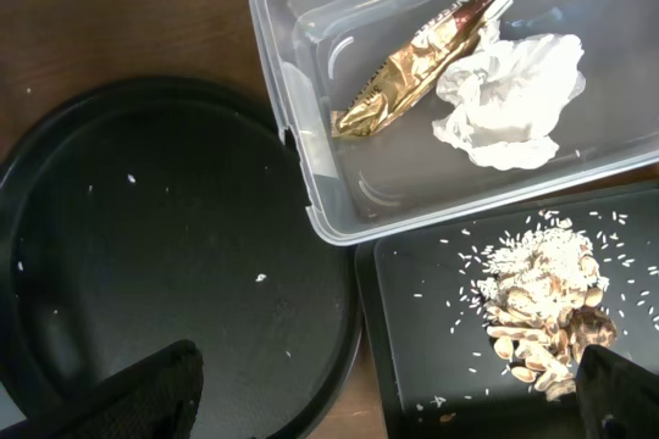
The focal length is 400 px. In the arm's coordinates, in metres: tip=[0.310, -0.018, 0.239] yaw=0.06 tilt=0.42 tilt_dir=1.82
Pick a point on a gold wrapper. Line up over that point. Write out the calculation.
Gold wrapper: pixel (446, 38)
Where the gripper would land: (413, 255)
Gap right in the image ~ 0.025 m
Gap up in the image ~ 0.171 m
Image right, in the arm's axes = (cos(yaw), sin(yaw)) = (cos(0.06), sin(0.06)) = (0.998, 0.060)
Image up, in the arm's axes = (-sin(yaw), cos(yaw)) = (-0.060, 0.998)
Move = gap right * image right + gap up * image up = 0.025 * (0.998, 0.060) + 0.171 * (-0.060, 0.998) = (0.015, 0.172) m
New position = tip + move = (0.310, -0.018) + (0.015, 0.172) = (0.325, 0.154) m
Length of the move = sqrt(0.015**2 + 0.172**2) = 0.173 m
Lined up before moving (within 0.02 m)? 0.173 >= 0.02, so no
